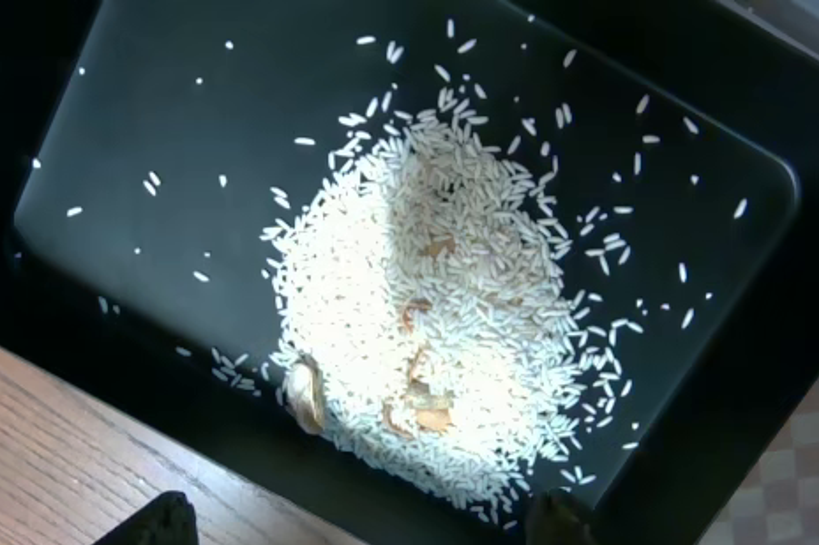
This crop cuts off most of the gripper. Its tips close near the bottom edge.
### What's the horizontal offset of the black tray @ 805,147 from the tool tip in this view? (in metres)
Around 0.147 m to the right.

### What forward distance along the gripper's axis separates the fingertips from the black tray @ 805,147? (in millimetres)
About 121 mm.

